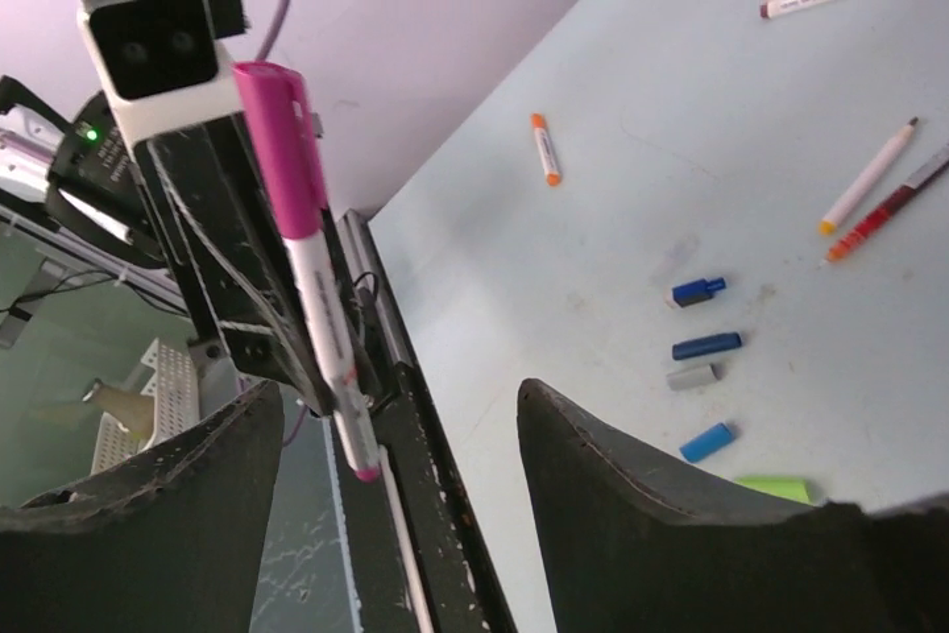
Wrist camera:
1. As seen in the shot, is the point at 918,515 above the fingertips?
No.
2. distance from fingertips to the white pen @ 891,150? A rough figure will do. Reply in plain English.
About 386 millimeters.
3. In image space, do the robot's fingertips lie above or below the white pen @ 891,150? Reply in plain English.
In the 2D image, the robot's fingertips are below the white pen @ 891,150.
